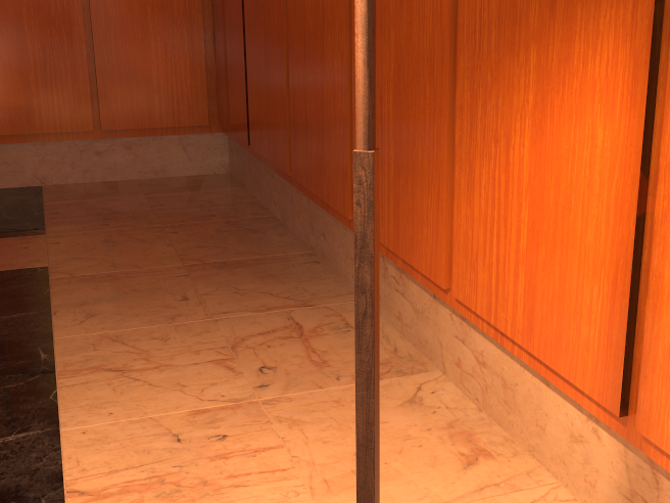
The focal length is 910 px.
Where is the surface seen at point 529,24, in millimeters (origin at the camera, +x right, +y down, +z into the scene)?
(397, -463, 1831)

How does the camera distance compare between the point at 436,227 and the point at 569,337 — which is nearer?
the point at 569,337

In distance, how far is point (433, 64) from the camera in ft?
7.58

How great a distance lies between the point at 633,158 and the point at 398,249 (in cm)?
120

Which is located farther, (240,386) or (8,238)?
(8,238)

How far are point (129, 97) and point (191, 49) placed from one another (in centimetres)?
43

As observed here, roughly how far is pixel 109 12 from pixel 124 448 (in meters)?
3.32

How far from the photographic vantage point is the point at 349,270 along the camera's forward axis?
3341 mm

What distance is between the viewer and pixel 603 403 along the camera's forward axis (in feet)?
5.58

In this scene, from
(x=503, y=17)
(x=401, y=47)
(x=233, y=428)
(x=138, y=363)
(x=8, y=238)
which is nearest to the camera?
(x=503, y=17)

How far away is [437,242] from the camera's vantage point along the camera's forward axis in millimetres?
2396

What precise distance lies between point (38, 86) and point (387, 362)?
310 centimetres

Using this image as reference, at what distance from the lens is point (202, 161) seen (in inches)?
211

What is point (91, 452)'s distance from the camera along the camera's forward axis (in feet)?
7.18

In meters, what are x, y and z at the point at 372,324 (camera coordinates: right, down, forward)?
(0.06, 0.11, 1.38)

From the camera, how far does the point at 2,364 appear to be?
271 cm

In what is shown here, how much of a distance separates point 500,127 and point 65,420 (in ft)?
4.32

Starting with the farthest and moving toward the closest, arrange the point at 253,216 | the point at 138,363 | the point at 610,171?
the point at 253,216 > the point at 138,363 > the point at 610,171

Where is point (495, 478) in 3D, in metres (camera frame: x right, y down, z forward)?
(0.36, 0.51, 2.01)

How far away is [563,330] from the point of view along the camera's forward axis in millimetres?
1816

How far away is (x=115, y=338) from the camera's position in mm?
2887

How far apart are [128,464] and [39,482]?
19 cm

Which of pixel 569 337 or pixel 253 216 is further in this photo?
pixel 253 216
